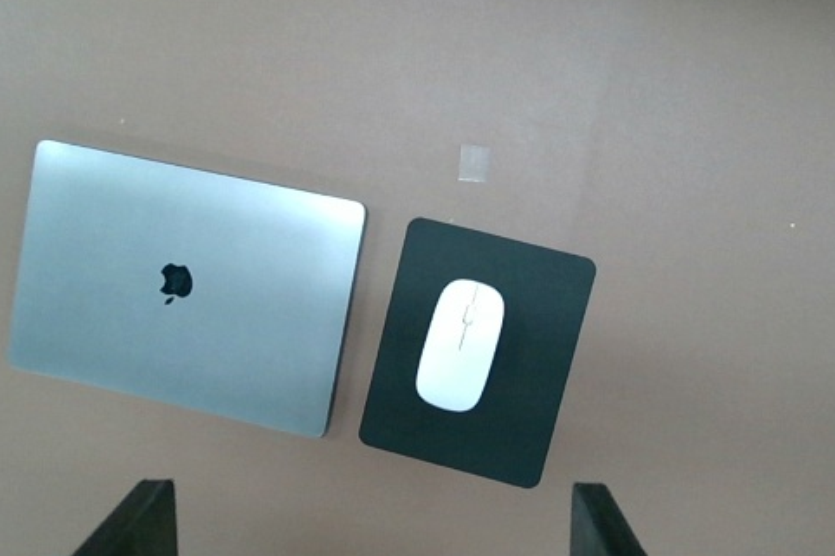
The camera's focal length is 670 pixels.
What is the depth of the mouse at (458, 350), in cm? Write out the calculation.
Real size ≈ 11.5 cm
Edge pixels: (442, 409), (478, 282)
Apparent size = √((478 - 442)² + (409 - 282)²) = 132 px
Depth = focal length · real size / apparent size = 670 · 11.5 / 132 = 58.4 cm
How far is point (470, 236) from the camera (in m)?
0.57
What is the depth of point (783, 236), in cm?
54.7
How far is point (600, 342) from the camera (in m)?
0.57
